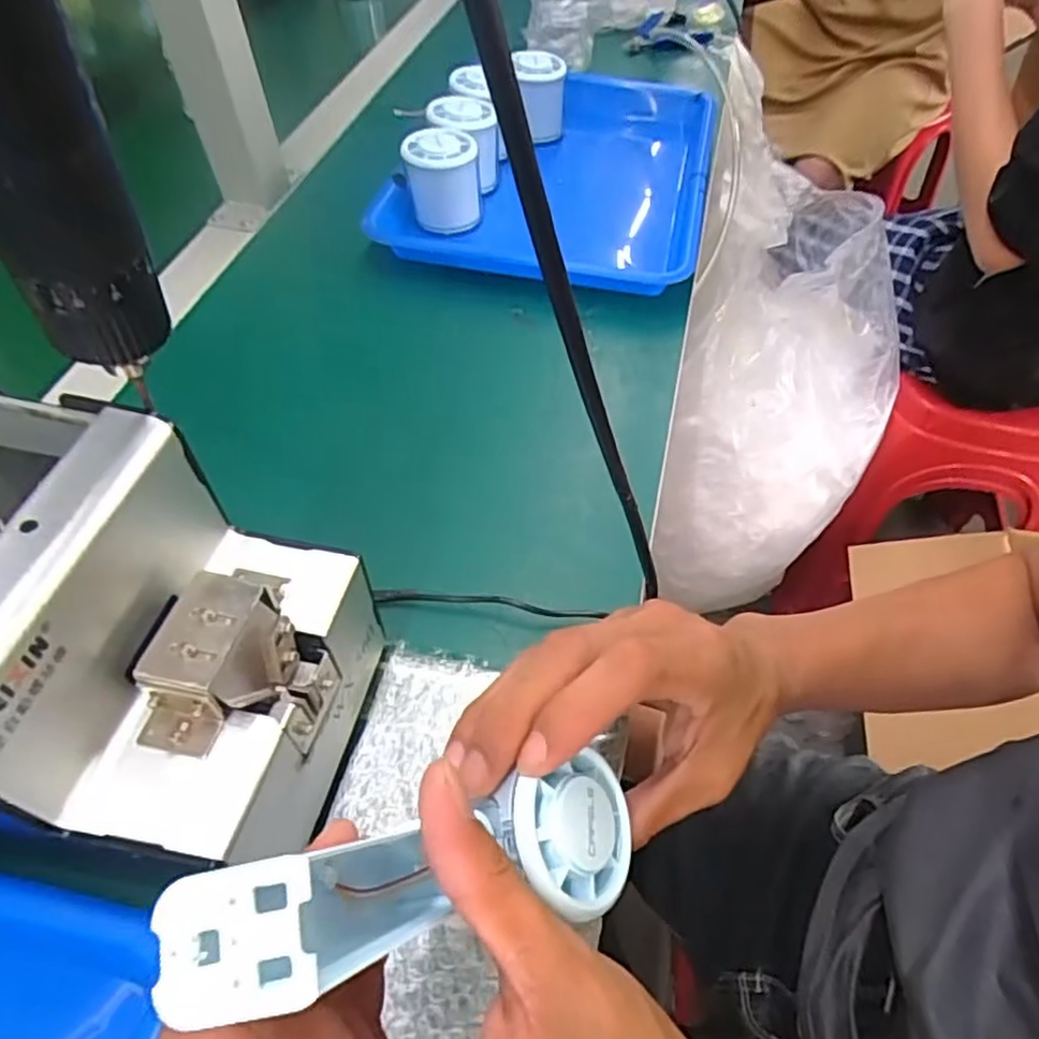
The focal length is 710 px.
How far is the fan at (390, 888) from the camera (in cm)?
19.2
